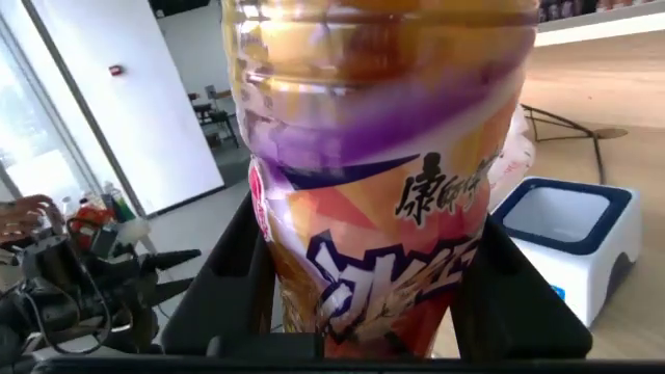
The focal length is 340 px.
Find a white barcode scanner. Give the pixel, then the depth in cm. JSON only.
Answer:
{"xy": [566, 234], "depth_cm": 25.8}

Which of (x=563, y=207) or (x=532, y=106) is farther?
(x=532, y=106)

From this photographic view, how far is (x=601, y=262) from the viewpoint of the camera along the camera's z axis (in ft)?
0.759

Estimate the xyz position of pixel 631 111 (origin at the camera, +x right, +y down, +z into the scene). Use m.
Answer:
(0.487, -0.122, 0.544)

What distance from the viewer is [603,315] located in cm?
26.1

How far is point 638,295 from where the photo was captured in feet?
0.871

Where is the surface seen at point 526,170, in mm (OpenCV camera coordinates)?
(269, -22, 464)

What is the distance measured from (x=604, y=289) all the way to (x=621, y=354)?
4.3 cm

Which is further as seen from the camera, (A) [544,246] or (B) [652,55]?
(B) [652,55]

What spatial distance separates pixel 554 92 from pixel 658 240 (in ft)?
1.408

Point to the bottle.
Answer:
(379, 166)

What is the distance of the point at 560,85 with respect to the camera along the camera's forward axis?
62.8cm

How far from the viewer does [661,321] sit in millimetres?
243

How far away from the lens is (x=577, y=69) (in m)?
0.593

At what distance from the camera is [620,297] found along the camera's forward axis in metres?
0.268

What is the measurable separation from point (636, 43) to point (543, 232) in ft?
1.473

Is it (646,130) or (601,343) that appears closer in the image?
(601,343)

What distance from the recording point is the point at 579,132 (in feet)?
1.847
